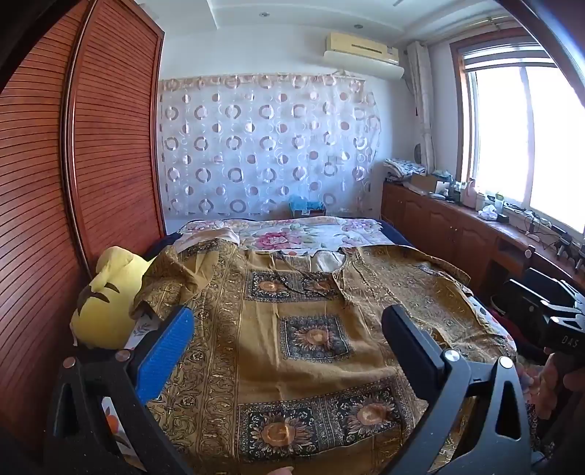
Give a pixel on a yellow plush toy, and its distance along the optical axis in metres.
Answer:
[106, 299], 0.446 metres

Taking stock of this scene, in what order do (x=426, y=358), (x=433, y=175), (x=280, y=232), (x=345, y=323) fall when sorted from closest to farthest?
(x=426, y=358)
(x=345, y=323)
(x=280, y=232)
(x=433, y=175)

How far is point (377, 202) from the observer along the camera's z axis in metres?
2.212

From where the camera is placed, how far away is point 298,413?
7.59 inches

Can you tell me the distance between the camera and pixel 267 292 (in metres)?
0.389

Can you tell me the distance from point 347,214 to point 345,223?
74.8cm

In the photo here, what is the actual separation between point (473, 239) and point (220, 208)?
6.973 ft

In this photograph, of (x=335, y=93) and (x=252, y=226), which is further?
(x=335, y=93)

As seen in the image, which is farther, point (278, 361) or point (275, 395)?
point (278, 361)

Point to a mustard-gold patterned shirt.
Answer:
[300,322]

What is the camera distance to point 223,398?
20.3cm

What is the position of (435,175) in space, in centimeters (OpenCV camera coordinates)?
(134.4, -62.7, 164.8)

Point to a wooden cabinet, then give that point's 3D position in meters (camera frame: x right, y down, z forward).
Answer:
(456,227), at (1.181, -0.126, 1.240)

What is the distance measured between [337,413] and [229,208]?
2.073 m

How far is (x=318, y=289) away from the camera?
0.402m

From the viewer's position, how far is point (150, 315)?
319 mm

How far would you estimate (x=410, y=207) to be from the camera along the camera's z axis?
176.3 centimetres

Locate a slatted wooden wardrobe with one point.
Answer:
(73,182)

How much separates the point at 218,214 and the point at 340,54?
1922 mm

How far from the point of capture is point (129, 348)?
24.9cm

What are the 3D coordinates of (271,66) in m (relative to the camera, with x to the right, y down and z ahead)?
(-0.149, -1.674, 1.616)

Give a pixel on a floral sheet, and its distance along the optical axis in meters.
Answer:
(303, 232), 1.370 meters
